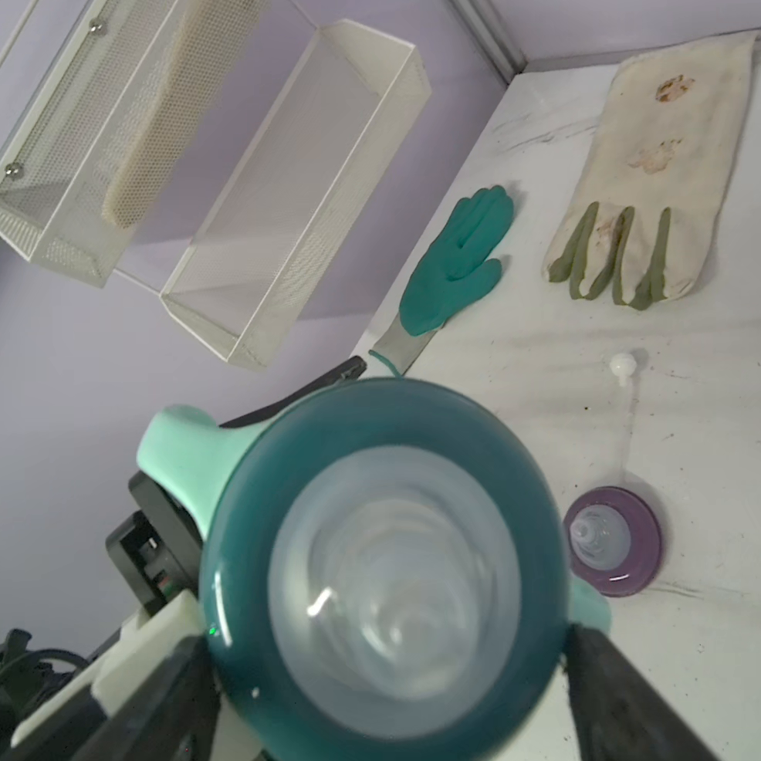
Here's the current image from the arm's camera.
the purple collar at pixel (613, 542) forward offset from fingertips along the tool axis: 196 millimeters
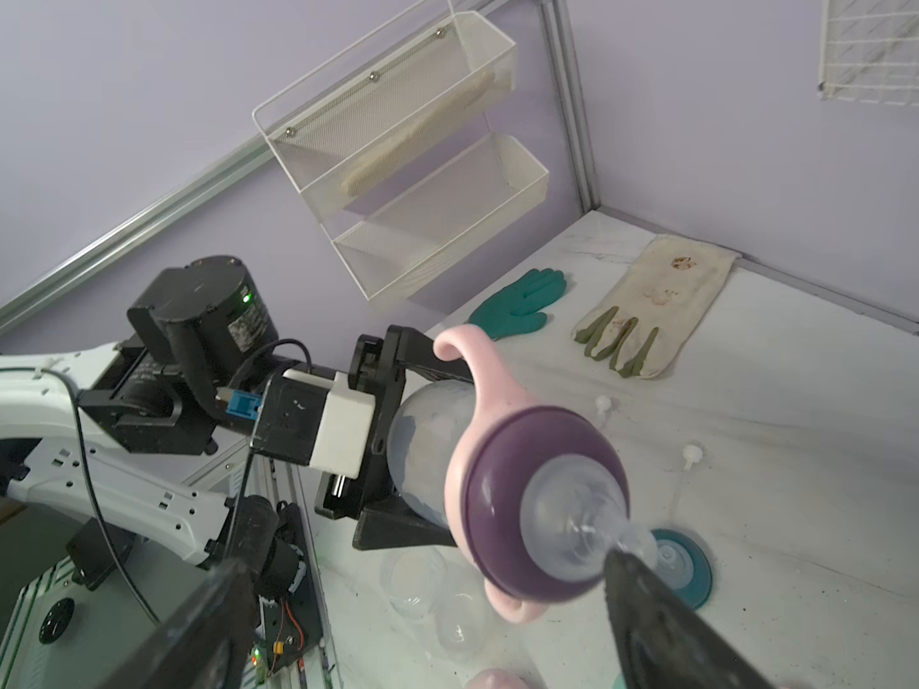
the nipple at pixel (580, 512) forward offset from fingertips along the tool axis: 38 millimeters
